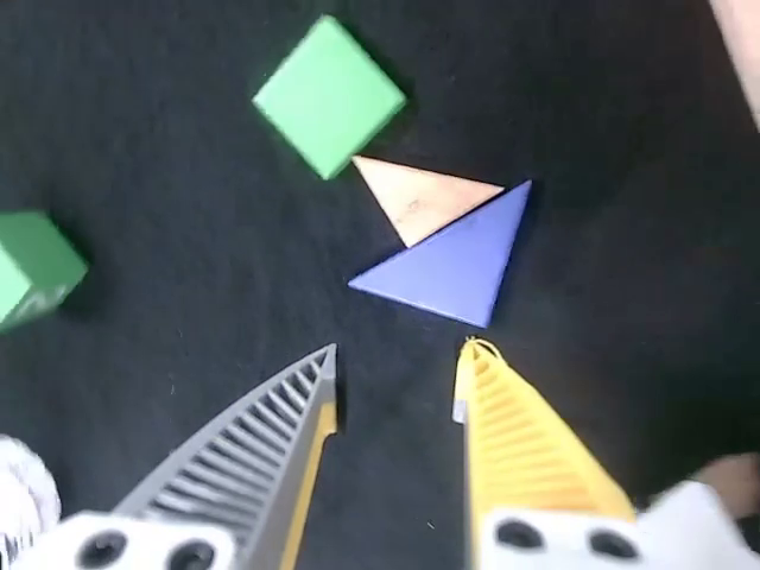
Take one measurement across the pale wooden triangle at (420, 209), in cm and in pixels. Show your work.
Actual size ≈ 2.3 cm
Opposite edges: (413, 244), (429, 171)
Apparent size = √((429 - 413)² + (244 - 171)²) = 75 px
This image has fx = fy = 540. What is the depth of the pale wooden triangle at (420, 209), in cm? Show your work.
Distance from the camera = focal length · actual size / apparent size = 540 · 2.3 / 75 = 16.6 cm
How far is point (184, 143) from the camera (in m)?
0.186
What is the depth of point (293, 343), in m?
0.192
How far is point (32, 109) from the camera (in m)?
0.197
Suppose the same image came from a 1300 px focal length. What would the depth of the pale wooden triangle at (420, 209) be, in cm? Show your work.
Distance from the camera = focal length · actual size / apparent size = 1300 · 2.3 / 75 = 39.9 cm
